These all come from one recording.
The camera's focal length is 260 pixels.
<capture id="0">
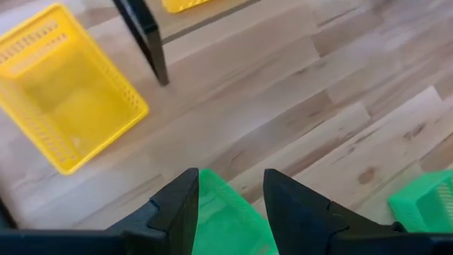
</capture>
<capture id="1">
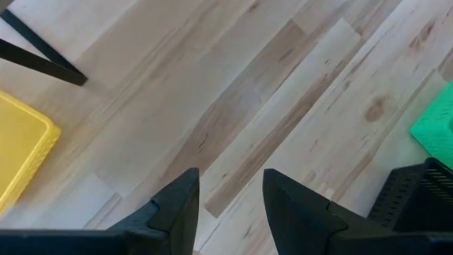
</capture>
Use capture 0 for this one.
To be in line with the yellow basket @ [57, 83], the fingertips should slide 206 mm left.
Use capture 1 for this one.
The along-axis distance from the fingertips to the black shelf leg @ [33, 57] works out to 85 mm.
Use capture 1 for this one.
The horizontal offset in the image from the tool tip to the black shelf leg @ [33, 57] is 134 mm left.
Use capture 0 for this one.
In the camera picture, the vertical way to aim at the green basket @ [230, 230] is down.
